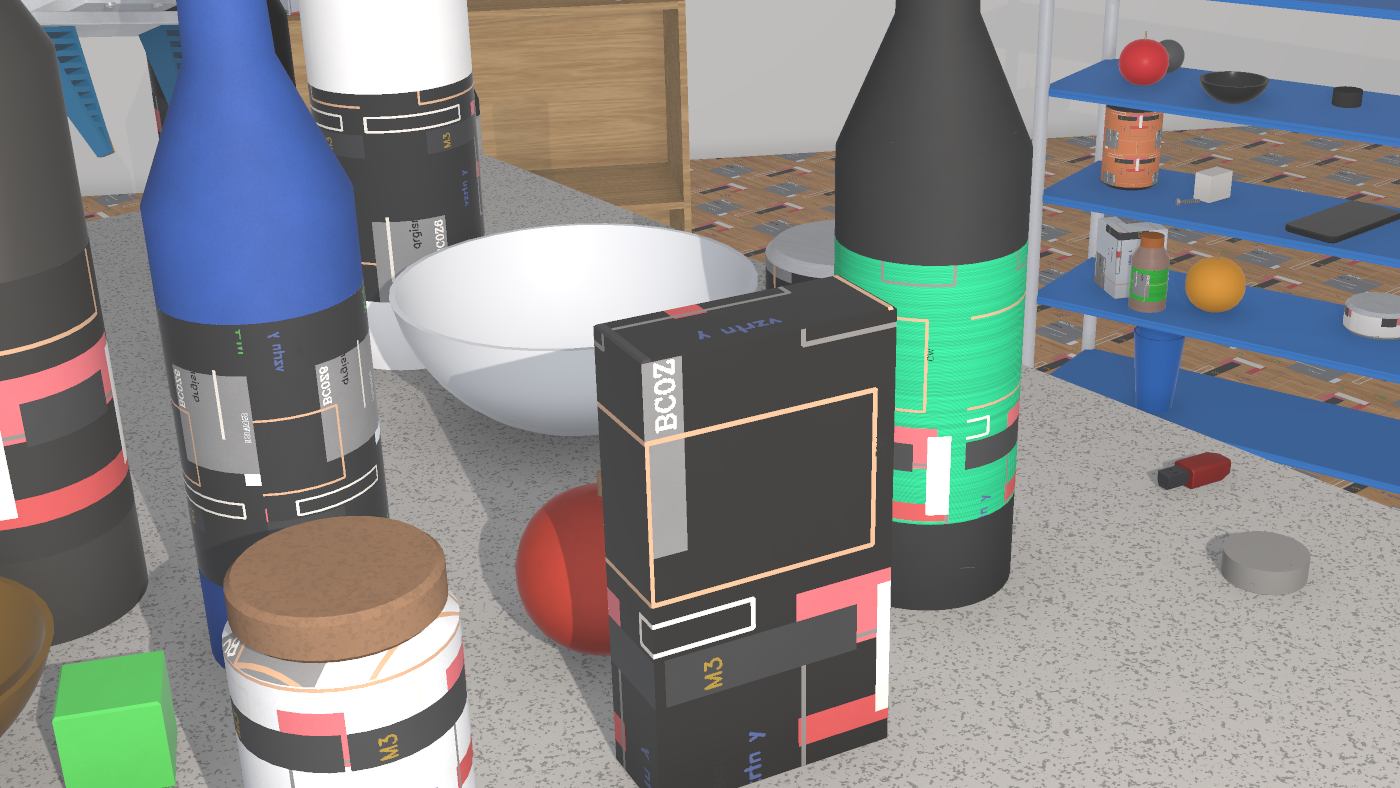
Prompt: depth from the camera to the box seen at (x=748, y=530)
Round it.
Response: 57 cm

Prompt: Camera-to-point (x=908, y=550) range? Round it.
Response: 70 cm

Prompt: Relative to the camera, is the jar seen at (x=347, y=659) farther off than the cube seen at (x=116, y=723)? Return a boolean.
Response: false

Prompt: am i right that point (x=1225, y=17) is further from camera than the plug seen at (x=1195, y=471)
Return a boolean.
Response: true

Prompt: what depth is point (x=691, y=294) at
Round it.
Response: 95 cm

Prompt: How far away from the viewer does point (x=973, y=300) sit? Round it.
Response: 66 cm

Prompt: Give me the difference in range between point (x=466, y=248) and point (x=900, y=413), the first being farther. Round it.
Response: 27 cm

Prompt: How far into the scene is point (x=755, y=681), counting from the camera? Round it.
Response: 59 cm

